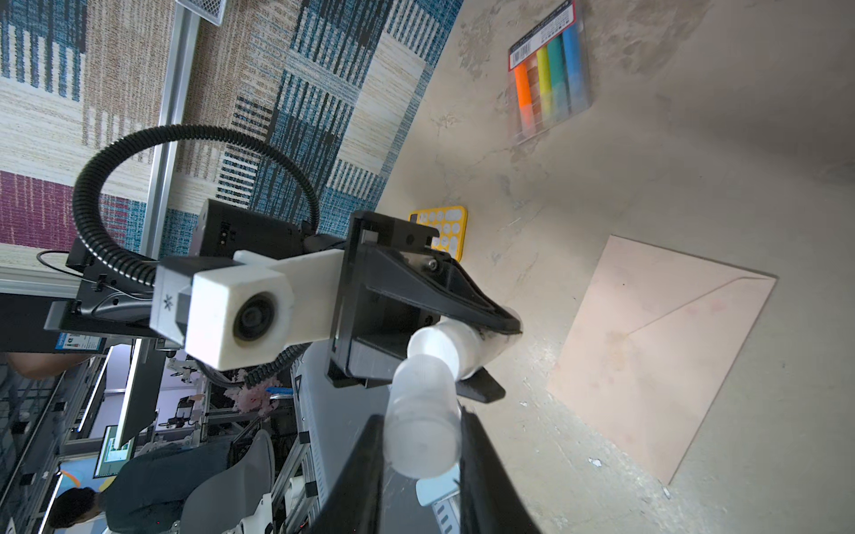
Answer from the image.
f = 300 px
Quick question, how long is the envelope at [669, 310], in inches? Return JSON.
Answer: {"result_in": 6.3}
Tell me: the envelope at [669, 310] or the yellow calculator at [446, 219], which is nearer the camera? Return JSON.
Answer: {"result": "envelope"}
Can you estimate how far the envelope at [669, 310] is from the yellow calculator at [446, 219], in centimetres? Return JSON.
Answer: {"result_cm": 29.9}
